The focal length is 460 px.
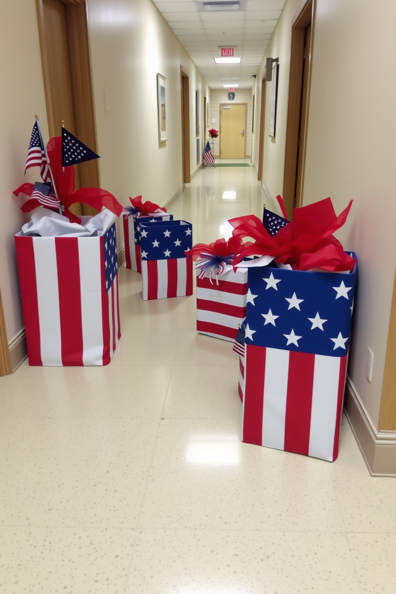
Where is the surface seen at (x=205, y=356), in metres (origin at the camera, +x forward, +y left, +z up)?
(2.72, -0.05, -0.35)

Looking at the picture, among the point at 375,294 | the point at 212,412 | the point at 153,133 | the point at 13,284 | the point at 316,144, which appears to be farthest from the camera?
the point at 153,133

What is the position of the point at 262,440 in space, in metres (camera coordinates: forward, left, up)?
(1.91, -0.27, -0.59)

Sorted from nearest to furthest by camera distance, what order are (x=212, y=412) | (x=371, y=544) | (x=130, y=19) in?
(x=371, y=544)
(x=212, y=412)
(x=130, y=19)

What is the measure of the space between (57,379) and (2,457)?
2.09ft

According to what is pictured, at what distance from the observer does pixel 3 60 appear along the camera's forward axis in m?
2.40

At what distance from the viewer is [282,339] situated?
174 cm

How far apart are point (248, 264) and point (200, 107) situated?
47.0ft

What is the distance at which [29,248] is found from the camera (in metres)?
2.47

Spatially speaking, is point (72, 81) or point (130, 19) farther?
point (130, 19)

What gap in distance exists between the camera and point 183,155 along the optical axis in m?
11.3

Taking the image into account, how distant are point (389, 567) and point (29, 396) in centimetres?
172

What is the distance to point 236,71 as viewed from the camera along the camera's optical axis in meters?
13.7

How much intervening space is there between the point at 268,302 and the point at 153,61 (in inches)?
226

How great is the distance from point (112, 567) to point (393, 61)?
1887mm

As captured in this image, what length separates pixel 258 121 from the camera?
13.0m

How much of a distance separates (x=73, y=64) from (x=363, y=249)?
117 inches

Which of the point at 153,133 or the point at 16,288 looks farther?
the point at 153,133

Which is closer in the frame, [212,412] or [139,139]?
[212,412]

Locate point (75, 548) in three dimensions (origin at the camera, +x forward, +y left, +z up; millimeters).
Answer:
(1438, 380, -781)

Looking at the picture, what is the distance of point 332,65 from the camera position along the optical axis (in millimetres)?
2691

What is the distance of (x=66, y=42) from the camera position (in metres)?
3.63

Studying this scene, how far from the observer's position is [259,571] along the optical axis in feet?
4.45
